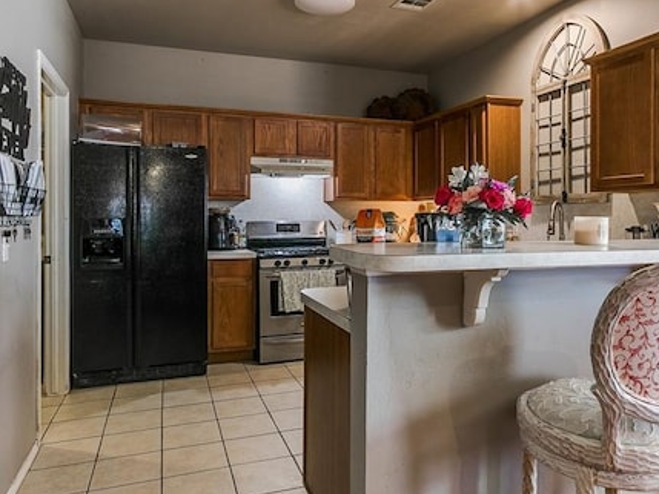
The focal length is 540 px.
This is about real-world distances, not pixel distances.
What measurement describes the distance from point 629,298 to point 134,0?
3.93 meters

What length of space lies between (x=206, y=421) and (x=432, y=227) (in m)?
2.17

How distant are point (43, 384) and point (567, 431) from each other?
3747mm

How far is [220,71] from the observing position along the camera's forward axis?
17.3ft

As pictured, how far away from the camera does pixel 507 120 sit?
14.0 feet

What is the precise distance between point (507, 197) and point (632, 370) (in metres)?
0.62

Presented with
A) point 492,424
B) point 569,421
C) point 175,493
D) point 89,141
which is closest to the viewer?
point 569,421

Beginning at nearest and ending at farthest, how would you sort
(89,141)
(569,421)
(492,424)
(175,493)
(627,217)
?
1. (569,421)
2. (492,424)
3. (175,493)
4. (627,217)
5. (89,141)

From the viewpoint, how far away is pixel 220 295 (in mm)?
4707

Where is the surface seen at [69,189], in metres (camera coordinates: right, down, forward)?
(-1.88, -0.43, 4.08)

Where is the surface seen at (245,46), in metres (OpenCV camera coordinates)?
(-0.79, -1.88, 5.04)

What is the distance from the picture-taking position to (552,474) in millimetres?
1932

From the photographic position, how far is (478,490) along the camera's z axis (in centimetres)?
185

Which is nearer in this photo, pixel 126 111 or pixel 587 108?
pixel 587 108

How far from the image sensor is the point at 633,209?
3277 mm

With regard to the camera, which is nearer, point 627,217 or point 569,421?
point 569,421

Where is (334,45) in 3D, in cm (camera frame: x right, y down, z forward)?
(5, -189, 495)

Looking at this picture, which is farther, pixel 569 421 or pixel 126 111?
pixel 126 111

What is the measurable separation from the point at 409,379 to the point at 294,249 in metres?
3.42

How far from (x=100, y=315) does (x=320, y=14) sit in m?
2.77

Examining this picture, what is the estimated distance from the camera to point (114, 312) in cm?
424

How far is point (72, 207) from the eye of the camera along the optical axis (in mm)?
4096

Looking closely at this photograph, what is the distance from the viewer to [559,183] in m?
3.87
